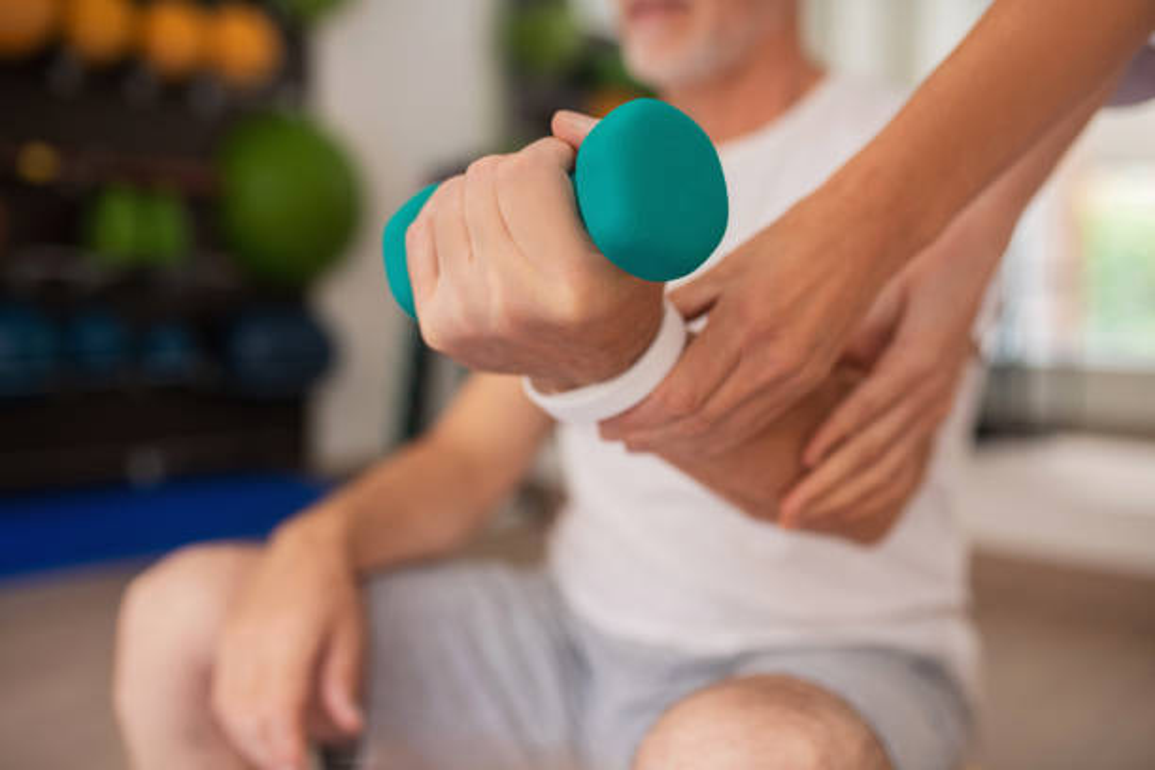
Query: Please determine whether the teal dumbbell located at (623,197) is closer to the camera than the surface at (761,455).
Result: yes
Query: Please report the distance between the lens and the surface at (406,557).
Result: 115.4 centimetres
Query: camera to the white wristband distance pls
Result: 66.6 centimetres
